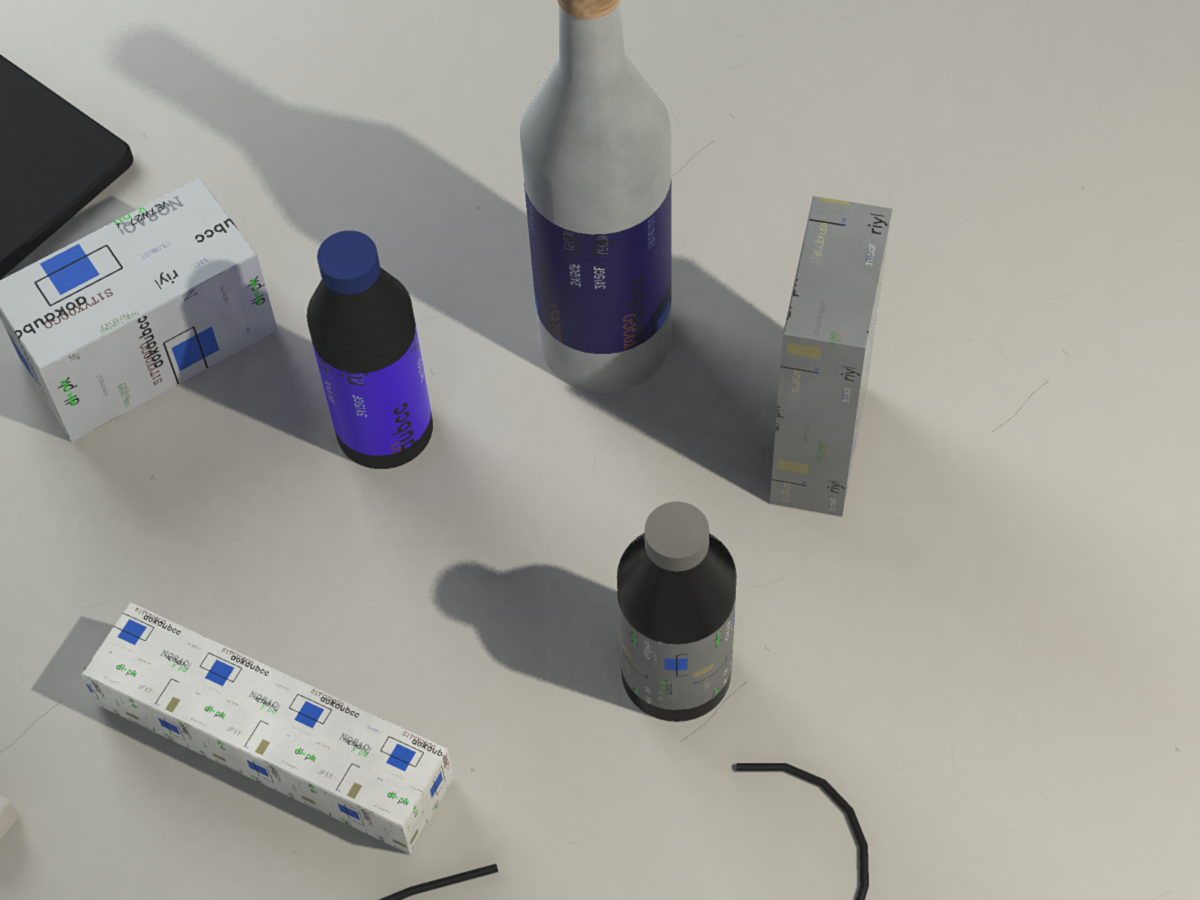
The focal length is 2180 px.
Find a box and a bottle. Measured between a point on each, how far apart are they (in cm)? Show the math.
Box: pixel (828, 353), depth ≈ 105.5 cm
Bottle: pixel (676, 615), depth ≈ 103.1 cm
Difference across the image ≈ 14.5 cm
Depth difference = 105.5 − 103.1 = 2.4 cm
Straight-line distance = √(difference across the image² + depth difference²) = √(14.5² + 2.4²) = 14.7 cm
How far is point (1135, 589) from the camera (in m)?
1.159
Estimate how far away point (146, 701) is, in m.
1.100
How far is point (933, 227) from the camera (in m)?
1.285
